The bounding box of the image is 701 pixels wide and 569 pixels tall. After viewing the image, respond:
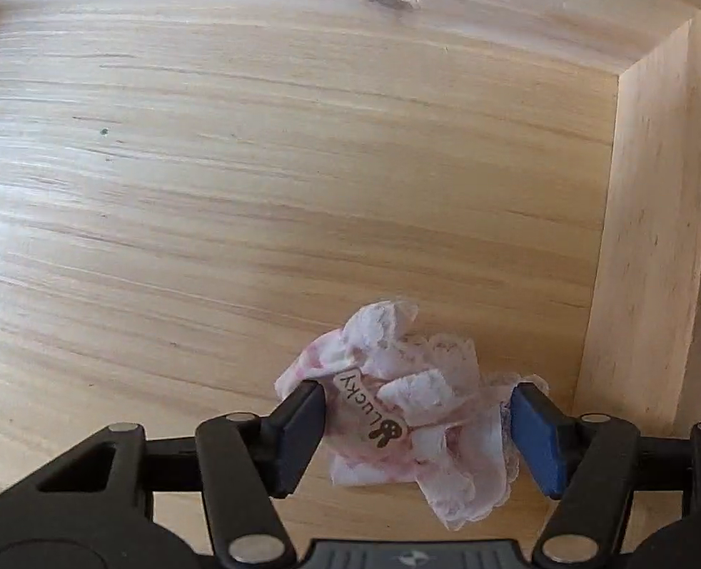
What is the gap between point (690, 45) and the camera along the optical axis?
0.11m

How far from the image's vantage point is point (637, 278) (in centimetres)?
13.2

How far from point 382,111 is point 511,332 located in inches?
3.11

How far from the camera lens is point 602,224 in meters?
0.15

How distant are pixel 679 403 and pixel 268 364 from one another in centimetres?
11.7

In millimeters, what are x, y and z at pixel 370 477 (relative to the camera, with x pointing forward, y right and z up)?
(129, 4, -49)

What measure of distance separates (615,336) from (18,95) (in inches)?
8.90

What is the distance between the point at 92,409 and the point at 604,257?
179 mm

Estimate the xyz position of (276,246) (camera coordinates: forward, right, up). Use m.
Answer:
(0.160, -0.023, 0.012)

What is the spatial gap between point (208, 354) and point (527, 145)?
0.390 ft

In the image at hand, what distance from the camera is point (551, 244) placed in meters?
0.15

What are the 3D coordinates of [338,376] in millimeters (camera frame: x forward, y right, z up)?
(129, -3, -23)

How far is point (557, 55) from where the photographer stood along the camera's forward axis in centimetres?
14.9

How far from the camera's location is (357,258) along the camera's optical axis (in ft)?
0.52

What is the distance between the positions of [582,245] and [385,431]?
8.5cm

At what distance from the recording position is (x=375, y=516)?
15.2cm

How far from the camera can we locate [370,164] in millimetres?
157

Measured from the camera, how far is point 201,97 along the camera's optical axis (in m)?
0.16
